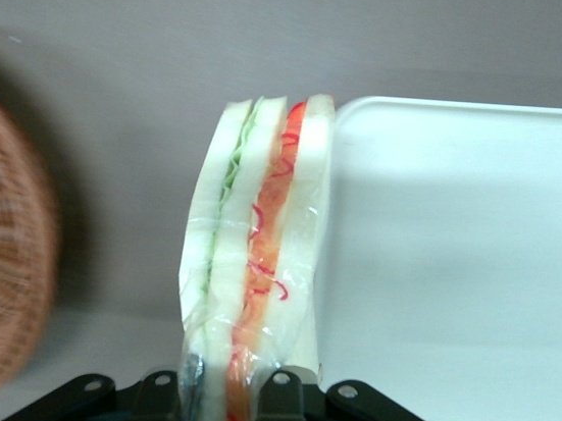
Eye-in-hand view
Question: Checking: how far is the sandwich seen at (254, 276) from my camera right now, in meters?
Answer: Approximately 0.128 m.

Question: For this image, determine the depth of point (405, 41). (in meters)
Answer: 0.257 m from the camera.

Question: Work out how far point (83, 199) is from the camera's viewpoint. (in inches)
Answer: Roughly 11.6 in.

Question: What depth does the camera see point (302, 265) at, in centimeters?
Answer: Maybe 13.0 cm.

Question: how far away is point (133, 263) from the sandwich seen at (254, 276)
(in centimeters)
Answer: roughly 20.7 cm

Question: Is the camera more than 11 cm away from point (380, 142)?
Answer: Yes.

